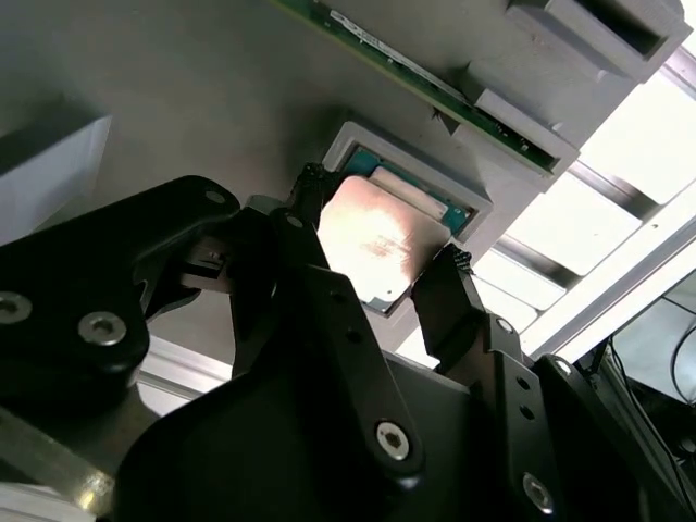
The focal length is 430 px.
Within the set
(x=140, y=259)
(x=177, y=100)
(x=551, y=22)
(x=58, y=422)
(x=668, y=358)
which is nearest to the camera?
(x=58, y=422)

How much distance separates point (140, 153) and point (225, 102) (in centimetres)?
3.7

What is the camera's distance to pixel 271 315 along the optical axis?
9.9 centimetres

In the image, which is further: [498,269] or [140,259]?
[498,269]

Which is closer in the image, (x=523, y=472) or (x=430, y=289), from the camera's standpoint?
(x=523, y=472)

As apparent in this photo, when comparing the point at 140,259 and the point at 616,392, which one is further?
the point at 616,392

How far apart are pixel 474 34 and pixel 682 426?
1.89m

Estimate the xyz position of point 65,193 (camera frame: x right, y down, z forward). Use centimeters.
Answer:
(-9.3, -2.2, 14.2)

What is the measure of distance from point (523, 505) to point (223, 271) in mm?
79

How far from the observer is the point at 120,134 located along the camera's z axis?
0.15 m

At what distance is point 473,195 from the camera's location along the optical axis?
0.14m

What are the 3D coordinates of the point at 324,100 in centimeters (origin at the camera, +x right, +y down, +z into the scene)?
(-0.7, -5.1, 13.8)

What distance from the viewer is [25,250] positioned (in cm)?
7.1

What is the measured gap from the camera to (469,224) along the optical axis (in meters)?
0.15

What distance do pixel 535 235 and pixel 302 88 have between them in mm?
106

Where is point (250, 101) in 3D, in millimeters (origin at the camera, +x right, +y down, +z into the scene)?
(-31, -51, 138)

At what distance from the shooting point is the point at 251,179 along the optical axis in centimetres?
15.4

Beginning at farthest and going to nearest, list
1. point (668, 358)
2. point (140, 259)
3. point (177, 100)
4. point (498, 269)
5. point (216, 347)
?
point (668, 358) > point (216, 347) > point (498, 269) > point (177, 100) > point (140, 259)

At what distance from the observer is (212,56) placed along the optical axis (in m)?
0.13

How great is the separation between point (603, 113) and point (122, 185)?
0.547ft

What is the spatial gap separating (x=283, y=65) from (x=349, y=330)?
9.1 centimetres

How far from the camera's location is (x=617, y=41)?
0.10m

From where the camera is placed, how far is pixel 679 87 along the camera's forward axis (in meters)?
0.14
